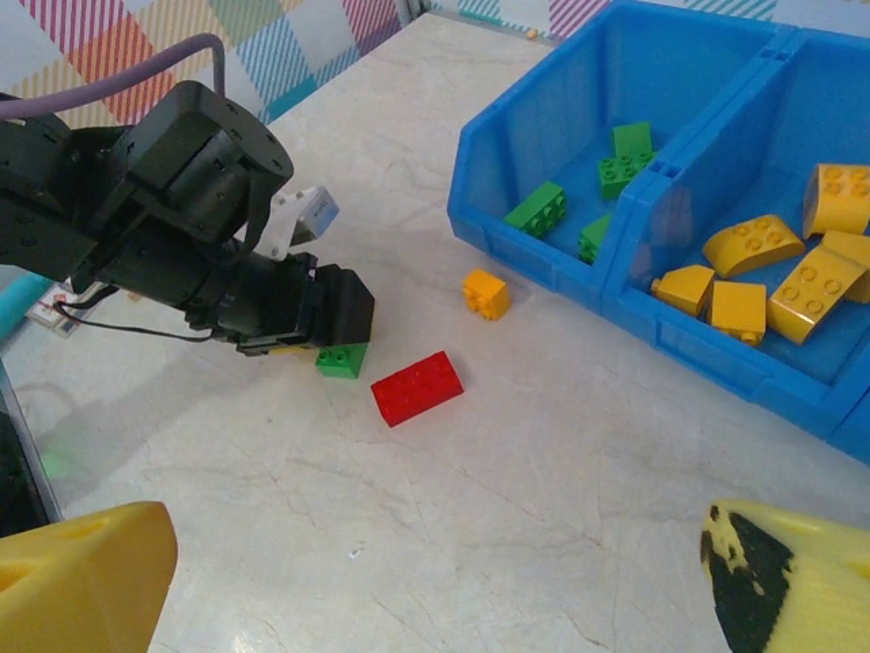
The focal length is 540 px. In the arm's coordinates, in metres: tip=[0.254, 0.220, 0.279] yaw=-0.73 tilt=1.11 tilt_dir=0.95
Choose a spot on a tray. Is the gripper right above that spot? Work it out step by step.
Tray: at (763, 367)
Spot straight below the gripper: below the picture
Offset right in the picture ≈ 0.152 m
Offset up in the picture ≈ 0.139 m
Picture right, in the arm's axes = (cos(yaw), sin(yaw)) = (cos(-0.73), sin(-0.73)) = (0.745, -0.667)
Picture up, in the arm's axes = (-sin(yaw), cos(yaw)) = (0.667, 0.745)
Move = offset right × picture right + offset up × picture up = 0.152 × (0.745, -0.667) + 0.139 × (0.667, 0.745) = (0.206, 0.002) m
Goal = tip + move = (0.254, 0.220) + (0.206, 0.002) = (0.460, 0.222) m
Length of the move = √(0.206² + 0.002²) = 0.206 m
Lined up (within 0.02 m)? 0.206 ≥ 0.02, so no
